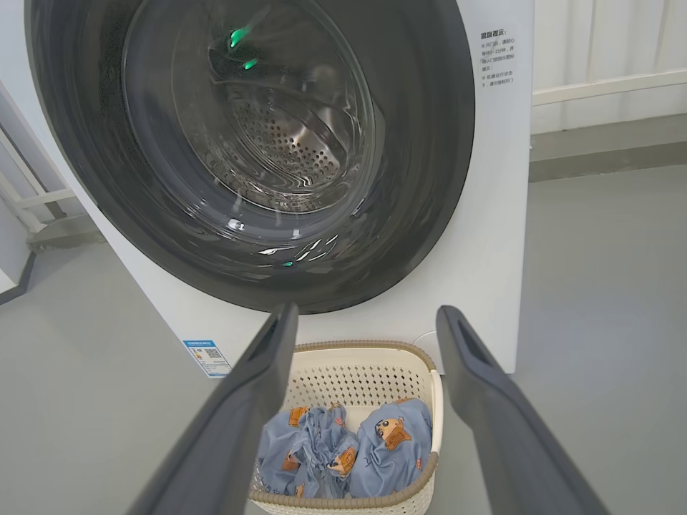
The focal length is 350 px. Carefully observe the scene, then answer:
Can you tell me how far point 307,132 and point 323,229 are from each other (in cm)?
12.1

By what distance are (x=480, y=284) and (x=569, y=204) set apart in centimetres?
68.1

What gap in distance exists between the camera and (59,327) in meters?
1.024

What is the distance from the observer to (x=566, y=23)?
960 millimetres

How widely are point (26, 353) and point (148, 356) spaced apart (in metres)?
0.428

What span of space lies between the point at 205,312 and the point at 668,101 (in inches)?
59.40

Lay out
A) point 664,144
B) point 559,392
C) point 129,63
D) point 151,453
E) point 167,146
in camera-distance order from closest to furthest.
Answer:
point 129,63, point 167,146, point 559,392, point 151,453, point 664,144

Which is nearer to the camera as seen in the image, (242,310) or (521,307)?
(242,310)

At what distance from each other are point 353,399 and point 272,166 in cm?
38.9

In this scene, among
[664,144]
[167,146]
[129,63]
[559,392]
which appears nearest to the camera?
[129,63]

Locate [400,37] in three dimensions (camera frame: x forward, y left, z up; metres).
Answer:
(0.290, -0.048, 0.184)

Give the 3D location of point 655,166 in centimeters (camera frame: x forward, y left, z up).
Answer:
(98.7, -92.1, 27.0)

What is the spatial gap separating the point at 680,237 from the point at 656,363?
0.394 metres

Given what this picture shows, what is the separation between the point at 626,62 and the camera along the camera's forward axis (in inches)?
38.53

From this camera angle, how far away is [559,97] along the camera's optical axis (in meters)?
1.024

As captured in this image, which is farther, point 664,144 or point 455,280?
point 664,144

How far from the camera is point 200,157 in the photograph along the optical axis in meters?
0.473

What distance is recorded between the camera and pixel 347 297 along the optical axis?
0.460 m

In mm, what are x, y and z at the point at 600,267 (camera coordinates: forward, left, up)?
(721, -544, -22)

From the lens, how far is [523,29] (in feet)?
0.966

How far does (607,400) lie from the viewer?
1.621 ft

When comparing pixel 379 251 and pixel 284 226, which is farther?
pixel 284 226

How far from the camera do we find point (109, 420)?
69.1cm
